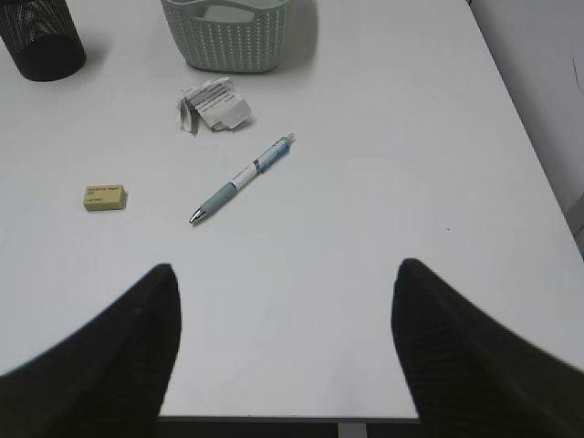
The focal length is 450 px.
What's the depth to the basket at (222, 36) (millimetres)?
481
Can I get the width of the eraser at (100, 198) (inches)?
0.9
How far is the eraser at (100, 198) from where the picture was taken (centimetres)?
40.2
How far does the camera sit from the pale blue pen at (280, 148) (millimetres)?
450
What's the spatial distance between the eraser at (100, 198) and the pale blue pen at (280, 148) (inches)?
6.8
